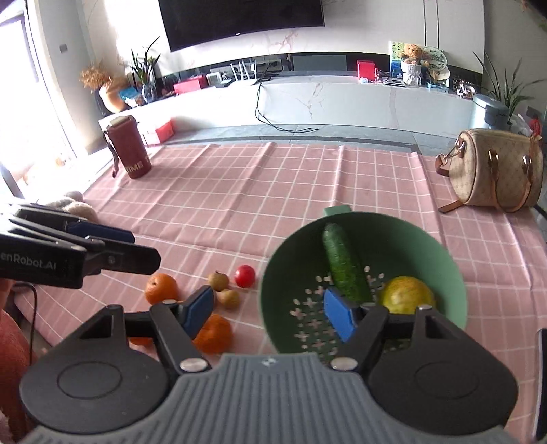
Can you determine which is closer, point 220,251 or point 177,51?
point 220,251

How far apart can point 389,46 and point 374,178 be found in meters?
1.561

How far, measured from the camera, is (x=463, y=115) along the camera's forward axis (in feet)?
4.020

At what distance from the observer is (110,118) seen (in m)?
2.001

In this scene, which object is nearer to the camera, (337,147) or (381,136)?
(337,147)

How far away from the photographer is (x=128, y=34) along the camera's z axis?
1548mm

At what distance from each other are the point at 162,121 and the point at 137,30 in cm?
98.2

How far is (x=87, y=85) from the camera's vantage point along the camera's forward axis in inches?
68.70

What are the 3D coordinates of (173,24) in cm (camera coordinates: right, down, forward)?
(-75.2, -160.7, 140.2)

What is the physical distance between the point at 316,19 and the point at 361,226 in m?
1.672

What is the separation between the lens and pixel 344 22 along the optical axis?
125.2 centimetres

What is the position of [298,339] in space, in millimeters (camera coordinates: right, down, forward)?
(31, 118, 258)

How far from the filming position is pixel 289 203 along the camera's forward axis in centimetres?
43.5

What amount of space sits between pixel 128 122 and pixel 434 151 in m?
1.540

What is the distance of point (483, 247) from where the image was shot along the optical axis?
29.7cm

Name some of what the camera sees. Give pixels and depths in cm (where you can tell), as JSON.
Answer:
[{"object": "dark red tumbler", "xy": [132, 152], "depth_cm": 55.9}, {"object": "beige patterned handbag", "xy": [492, 169]}]

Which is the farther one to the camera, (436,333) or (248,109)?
(248,109)

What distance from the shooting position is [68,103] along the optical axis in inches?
69.31
